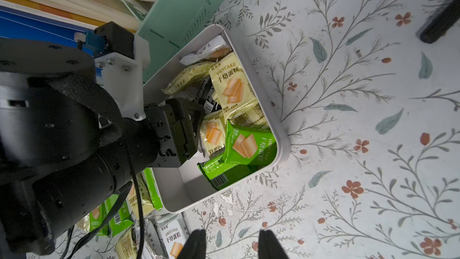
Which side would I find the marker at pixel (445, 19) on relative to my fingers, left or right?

right

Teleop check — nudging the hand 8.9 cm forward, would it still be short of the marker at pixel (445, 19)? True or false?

True

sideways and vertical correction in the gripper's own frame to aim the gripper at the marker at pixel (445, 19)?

Right 20.3 cm and up 9.0 cm

